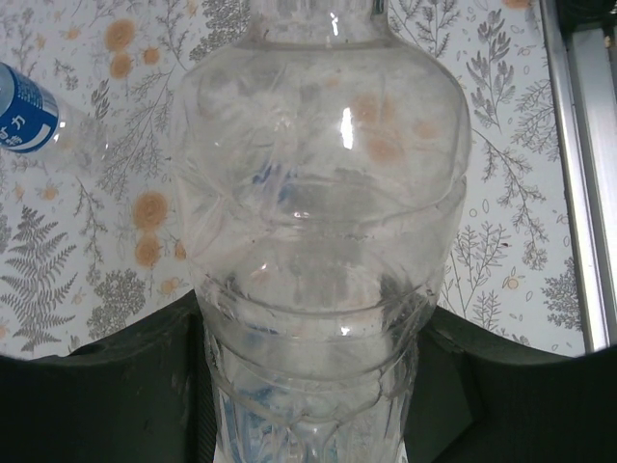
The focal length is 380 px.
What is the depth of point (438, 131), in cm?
32.9
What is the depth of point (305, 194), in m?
0.323
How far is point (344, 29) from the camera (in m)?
0.360
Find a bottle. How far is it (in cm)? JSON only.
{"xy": [43, 129], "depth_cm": 32.6}
